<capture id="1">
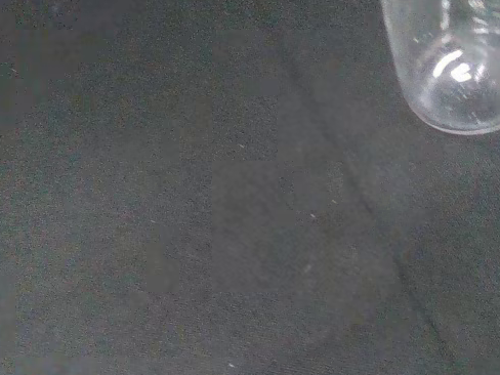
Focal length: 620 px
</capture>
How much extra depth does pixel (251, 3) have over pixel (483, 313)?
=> 91 mm.
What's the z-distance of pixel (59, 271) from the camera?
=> 246 mm.
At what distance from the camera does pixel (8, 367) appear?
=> 235 mm.
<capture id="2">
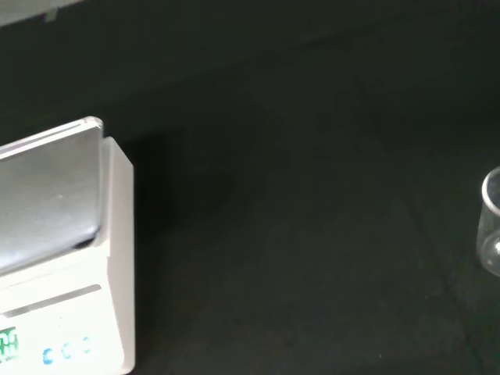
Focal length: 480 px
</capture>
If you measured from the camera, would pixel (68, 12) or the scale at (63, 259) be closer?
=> The scale at (63, 259).
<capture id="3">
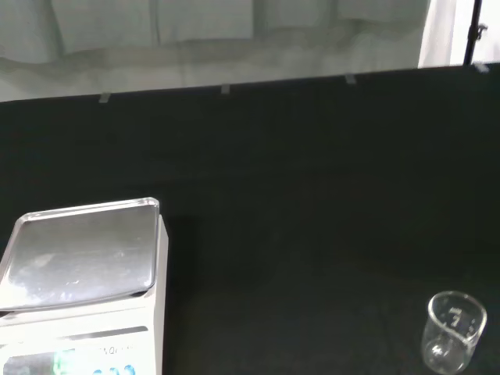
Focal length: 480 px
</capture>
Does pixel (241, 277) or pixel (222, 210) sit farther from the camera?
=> Pixel (222, 210).
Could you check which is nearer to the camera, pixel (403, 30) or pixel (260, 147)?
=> Pixel (260, 147).
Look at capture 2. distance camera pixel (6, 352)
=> 381 mm.
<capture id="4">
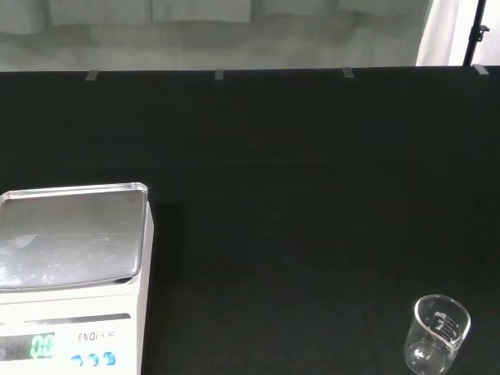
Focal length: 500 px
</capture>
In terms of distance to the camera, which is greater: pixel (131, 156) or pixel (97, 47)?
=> Pixel (97, 47).
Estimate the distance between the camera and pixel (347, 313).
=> 590 mm.
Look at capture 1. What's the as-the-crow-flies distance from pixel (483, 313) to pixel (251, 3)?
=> 165 mm.
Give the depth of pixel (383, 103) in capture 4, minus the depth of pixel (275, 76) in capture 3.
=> -358 mm.
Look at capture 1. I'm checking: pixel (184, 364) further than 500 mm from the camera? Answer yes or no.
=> No.
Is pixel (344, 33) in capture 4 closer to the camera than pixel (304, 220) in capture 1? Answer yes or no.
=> No.
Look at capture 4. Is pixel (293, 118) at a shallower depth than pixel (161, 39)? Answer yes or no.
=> Yes.
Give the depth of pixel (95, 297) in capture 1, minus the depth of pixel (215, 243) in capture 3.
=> -434 mm.
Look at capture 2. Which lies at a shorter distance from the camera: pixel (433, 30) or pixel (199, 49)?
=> Pixel (433, 30).
